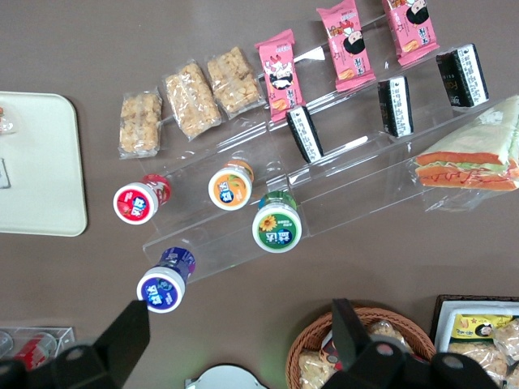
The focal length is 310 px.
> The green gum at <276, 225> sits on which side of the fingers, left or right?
Right
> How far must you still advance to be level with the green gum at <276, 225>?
192 millimeters
